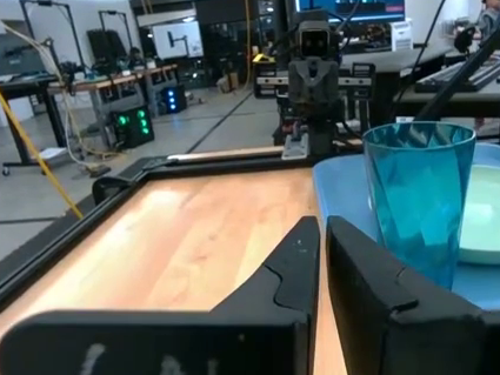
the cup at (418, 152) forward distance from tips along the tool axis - 17.5 cm.
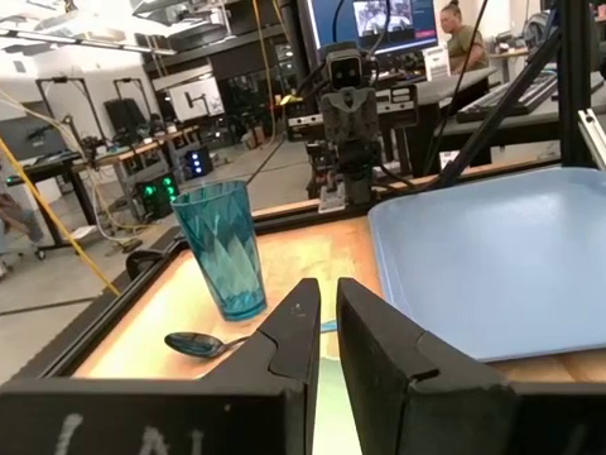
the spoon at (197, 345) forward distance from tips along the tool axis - 27.1 cm.
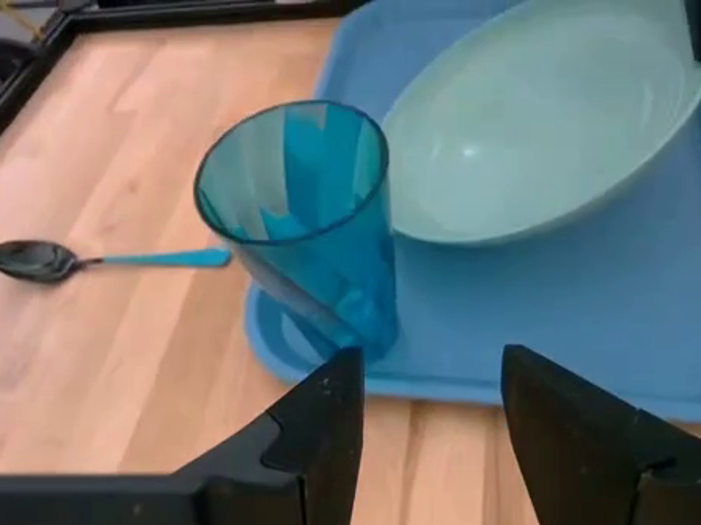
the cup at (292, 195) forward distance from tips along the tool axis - 18.2 cm.
